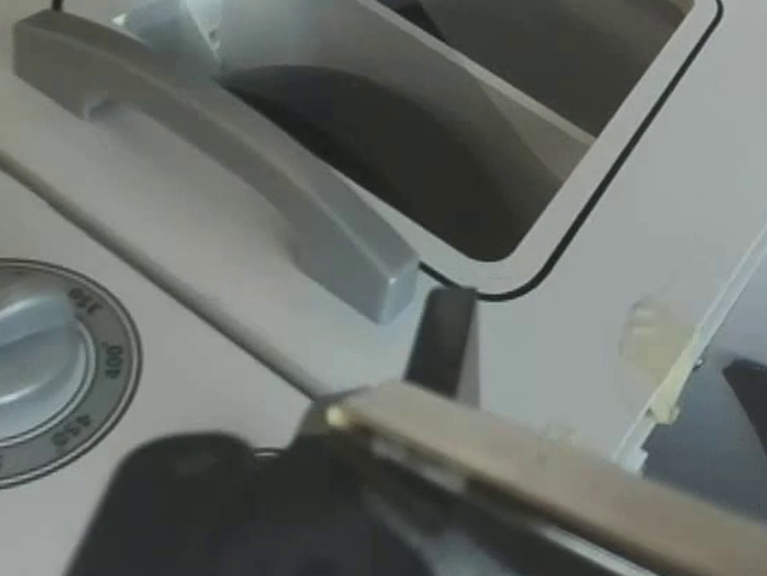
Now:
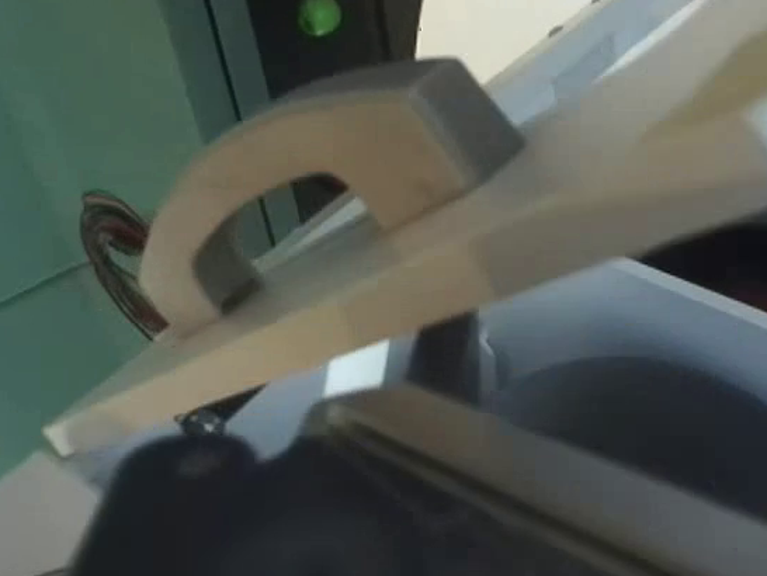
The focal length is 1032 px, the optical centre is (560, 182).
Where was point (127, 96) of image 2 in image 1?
out of view
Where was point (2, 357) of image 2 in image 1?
out of view
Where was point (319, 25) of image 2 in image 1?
out of view
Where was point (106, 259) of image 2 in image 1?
out of view
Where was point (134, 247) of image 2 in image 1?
out of view
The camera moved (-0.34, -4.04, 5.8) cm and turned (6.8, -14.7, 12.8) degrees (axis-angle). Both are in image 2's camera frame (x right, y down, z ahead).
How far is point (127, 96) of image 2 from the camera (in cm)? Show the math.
Match in image 1: out of view, so can't triangulate
Estimated depth ≈ 165.9 cm
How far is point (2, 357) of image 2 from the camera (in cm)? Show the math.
Match in image 1: out of view, so can't triangulate
Estimated depth ≈ 205.3 cm
